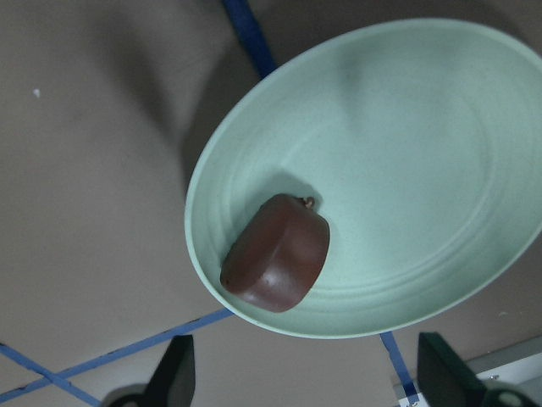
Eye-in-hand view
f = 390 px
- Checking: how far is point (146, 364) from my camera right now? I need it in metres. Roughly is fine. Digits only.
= 0.30
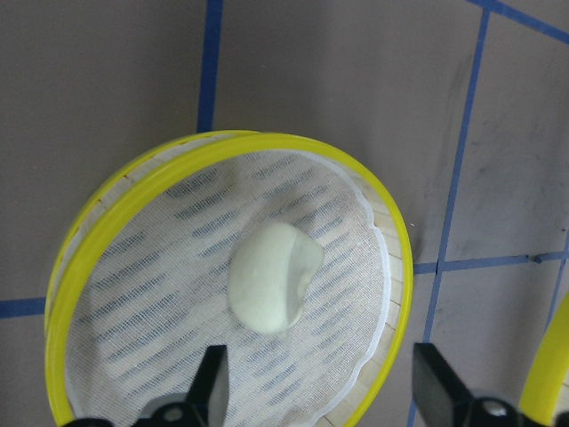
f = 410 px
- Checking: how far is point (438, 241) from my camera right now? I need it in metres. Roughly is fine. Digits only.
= 0.37
